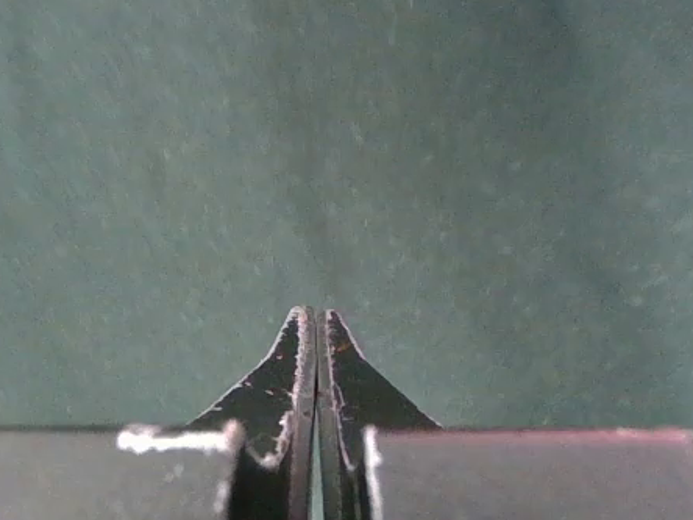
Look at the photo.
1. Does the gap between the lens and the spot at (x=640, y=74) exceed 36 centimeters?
Nope.
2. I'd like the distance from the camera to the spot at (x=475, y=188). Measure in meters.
0.202 meters.
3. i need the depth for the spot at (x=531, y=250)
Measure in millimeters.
207 millimeters.
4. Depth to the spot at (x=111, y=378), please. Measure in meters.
0.267 meters.
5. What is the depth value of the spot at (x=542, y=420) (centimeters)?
23.4 centimeters.
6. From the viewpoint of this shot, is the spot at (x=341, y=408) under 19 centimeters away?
Yep.
